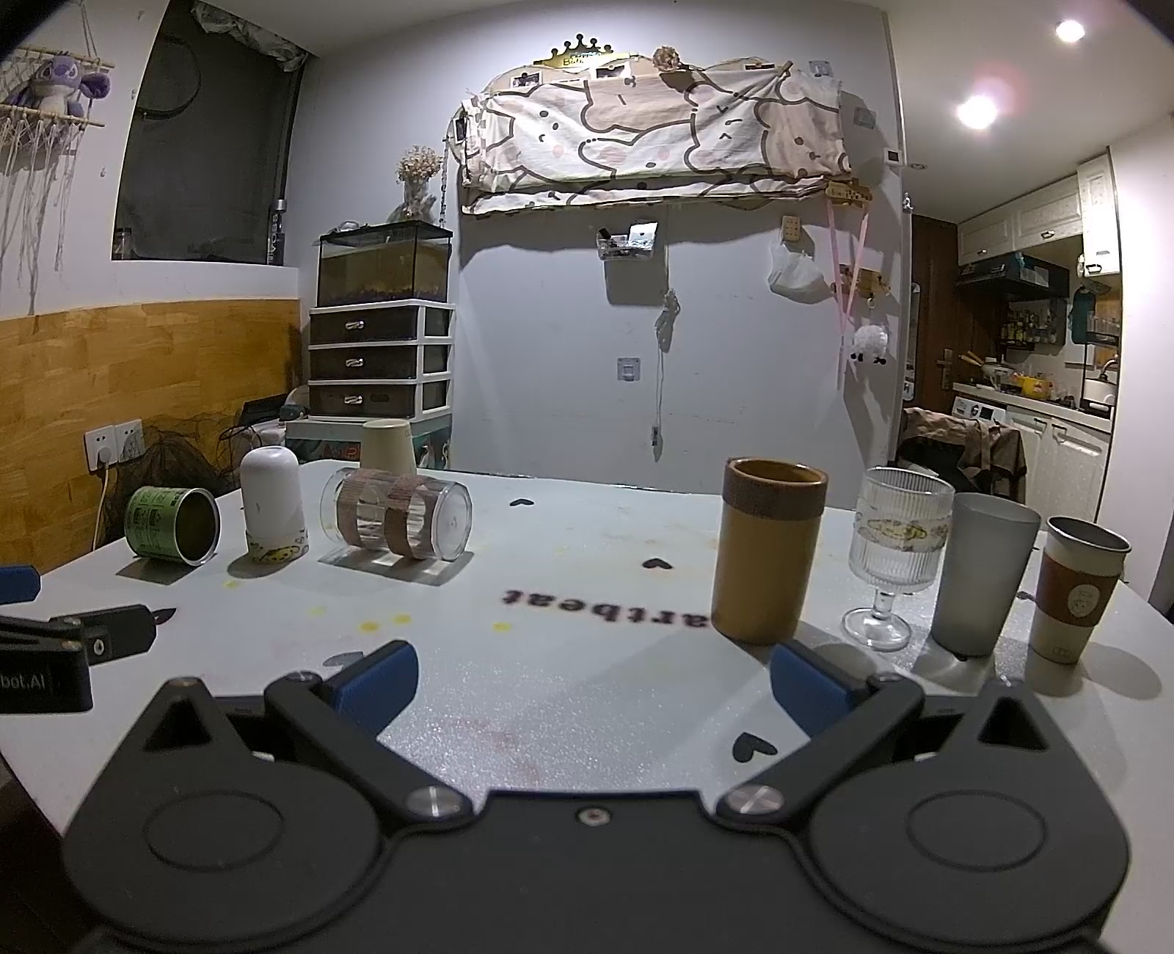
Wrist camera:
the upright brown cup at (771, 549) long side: 134 mm.
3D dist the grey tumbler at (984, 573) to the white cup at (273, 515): 587 mm.
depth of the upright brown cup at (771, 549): 344 mm.
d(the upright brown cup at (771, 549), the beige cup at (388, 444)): 416 mm.
